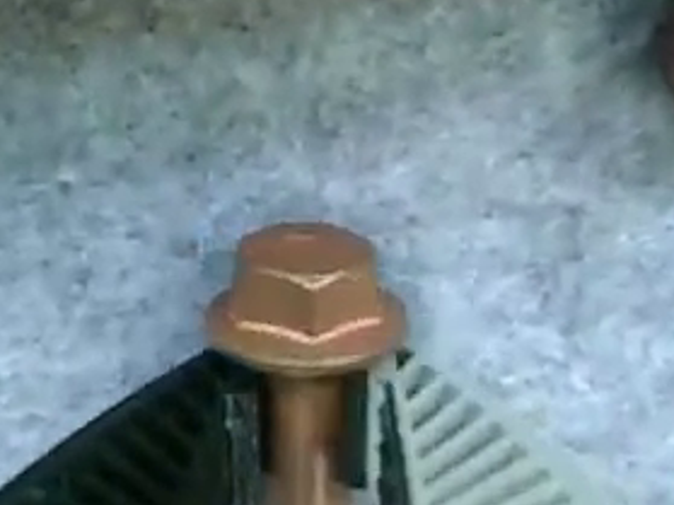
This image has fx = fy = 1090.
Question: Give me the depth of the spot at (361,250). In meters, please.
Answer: Roughly 0.107 meters.

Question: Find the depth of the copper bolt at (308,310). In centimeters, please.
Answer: Roughly 10.3 centimeters from the viewpoint.

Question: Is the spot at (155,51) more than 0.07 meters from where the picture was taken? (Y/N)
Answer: Y

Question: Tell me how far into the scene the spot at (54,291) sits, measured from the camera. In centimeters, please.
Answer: Somewhere near 11.6 centimeters.

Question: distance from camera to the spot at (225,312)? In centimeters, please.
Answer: Approximately 10.7 centimeters.

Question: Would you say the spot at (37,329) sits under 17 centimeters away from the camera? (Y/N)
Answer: Y

